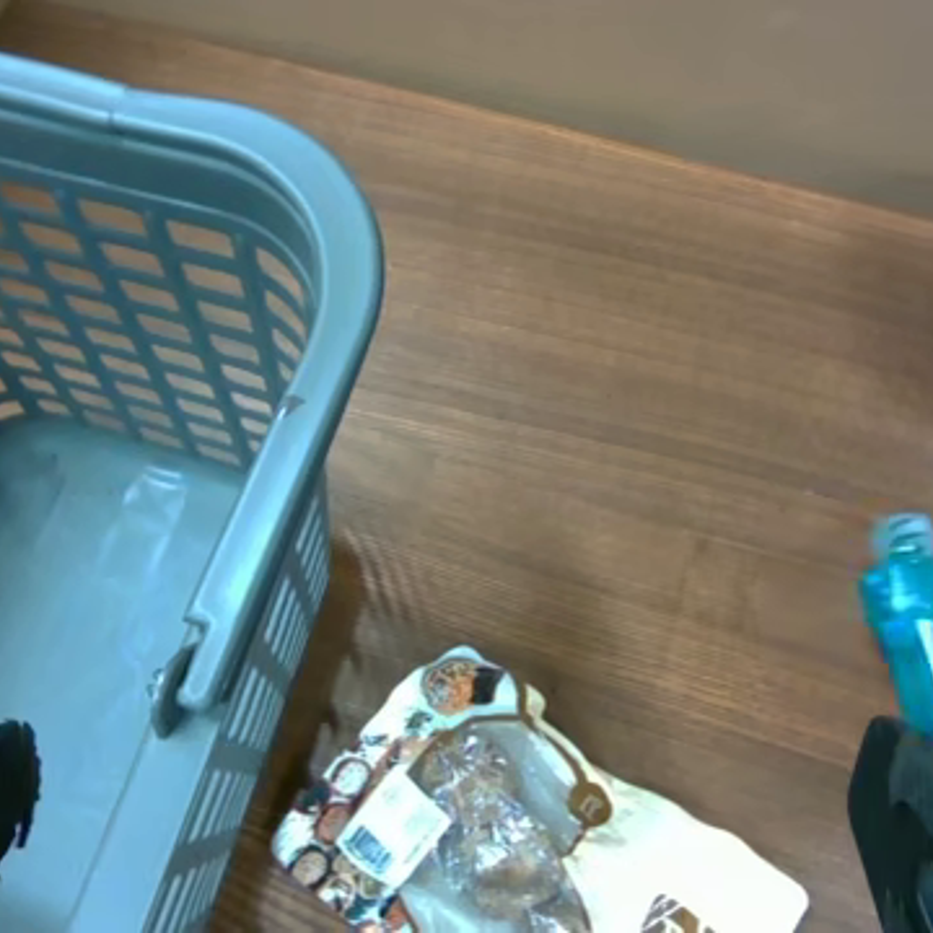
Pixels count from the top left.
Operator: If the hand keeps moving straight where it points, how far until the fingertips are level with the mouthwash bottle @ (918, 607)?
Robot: 11.6 in
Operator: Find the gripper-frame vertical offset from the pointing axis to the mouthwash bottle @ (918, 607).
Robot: Down 7.4 in
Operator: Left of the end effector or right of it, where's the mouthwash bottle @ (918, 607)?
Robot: Right
